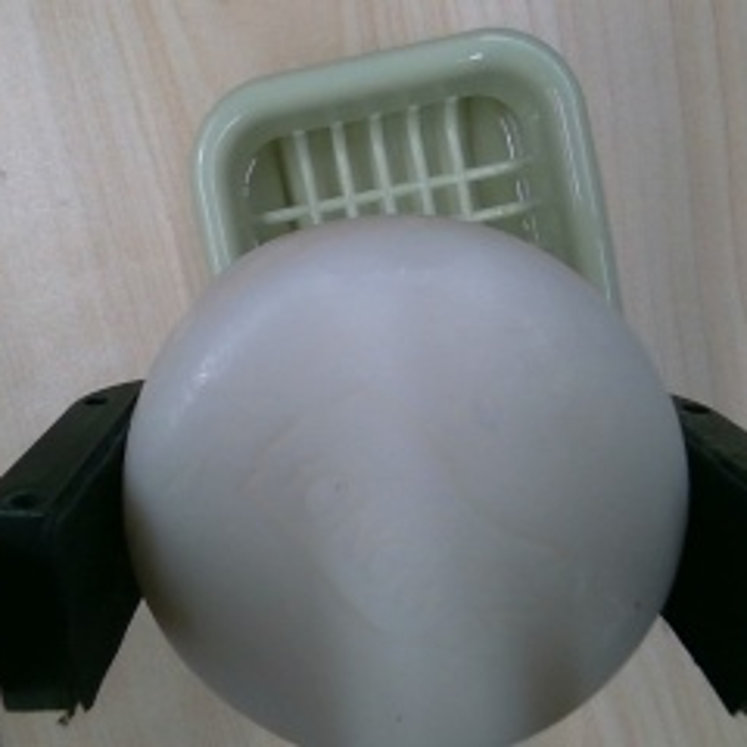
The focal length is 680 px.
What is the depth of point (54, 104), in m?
0.169
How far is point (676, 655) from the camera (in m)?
0.190
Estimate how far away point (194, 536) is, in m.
0.069
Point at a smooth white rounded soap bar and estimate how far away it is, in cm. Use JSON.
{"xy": [406, 480], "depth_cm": 6.5}
